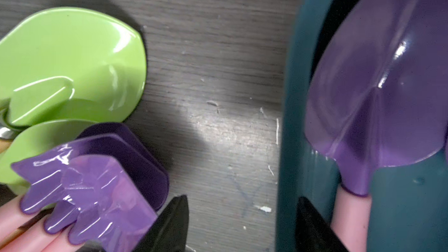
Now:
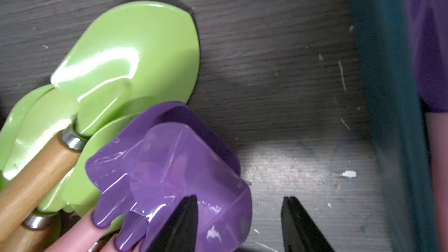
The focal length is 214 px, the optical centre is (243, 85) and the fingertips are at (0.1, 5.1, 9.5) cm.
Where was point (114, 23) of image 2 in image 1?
[52, 24]
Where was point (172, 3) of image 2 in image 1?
[121, 18]
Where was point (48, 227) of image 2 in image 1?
out of view
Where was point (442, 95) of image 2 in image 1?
[354, 176]
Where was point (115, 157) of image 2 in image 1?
[43, 162]
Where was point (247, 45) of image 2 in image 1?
[194, 79]
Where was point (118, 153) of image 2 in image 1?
[47, 159]
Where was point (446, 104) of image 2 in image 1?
[354, 185]
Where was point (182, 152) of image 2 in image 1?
[110, 175]
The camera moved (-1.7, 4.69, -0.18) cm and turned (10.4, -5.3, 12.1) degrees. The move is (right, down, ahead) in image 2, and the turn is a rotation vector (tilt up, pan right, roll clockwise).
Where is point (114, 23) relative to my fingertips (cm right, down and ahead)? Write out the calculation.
Same point in image 1: (52, 24)
Lens distortion: small
Corrected for the turn = (52, 24) rotated by (-10.4, 5.3, -12.1) degrees = (84, 102)
Parallax in y = 102 - 23 = 79 px
Pixels from centre = 102 - 85 = 17 px
Depth = (focal length · move down - pixels from centre · move ahead) / parallax = (214 · 4.69 - 17 · (-0.18)) / 79 = (1003.66 - (-3.06)) / 79 = 1006.72 / 79 = 12.7 cm
Right of the camera ≈ -7.7 cm
Down from the camera ≈ -3.5 cm
Offset = (right, down, depth) - fingertips = (-7.7, -3.5, 12.7) - (0.1, 5.1, 9.5) = (-7.8, -8.6, 3.2) cm
Between the fingers? no
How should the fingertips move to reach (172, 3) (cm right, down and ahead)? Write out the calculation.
Same point in image 1: (121, 18)
Lens distortion: small
Corrected for the turn = (121, 18) rotated by (-10.4, 5.3, -12.1) degrees = (142, 83)
Parallax in y = 83 - 3 = 80 px
Pixels from centre = 83 - 85 = -2 px
Depth = (focal length · move down - pixels from centre · move ahead) / parallax = (214 · 4.69 - (-2) · (-0.18)) / 80 = (1003.66 - 0.36) / 80 = 1003.3 / 80 = 12.5 cm
Right of the camera ≈ -4.1 cm
Down from the camera ≈ -4.4 cm
Offset = (right, down, depth) - fingertips = (-4.1, -4.4, 12.5) - (0.1, 5.1, 9.5) = (-4.2, -9.5, 3.0) cm
Between the fingers? no
